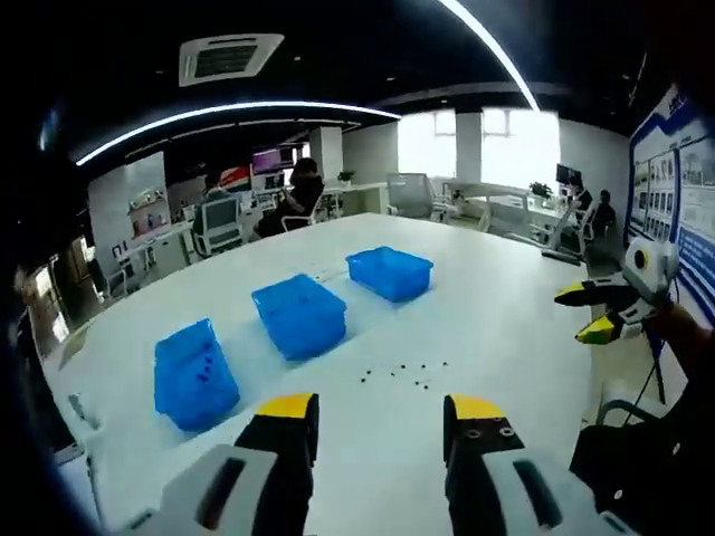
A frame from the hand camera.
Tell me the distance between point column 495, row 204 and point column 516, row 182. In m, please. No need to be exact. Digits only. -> 2.4
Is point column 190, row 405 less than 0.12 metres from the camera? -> No.
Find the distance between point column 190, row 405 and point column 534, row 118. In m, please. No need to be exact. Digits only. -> 5.0
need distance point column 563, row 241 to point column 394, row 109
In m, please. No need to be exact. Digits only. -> 4.2
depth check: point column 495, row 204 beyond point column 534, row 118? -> No.
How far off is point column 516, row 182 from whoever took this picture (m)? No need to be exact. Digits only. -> 3.4
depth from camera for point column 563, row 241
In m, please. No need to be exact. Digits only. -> 1.6
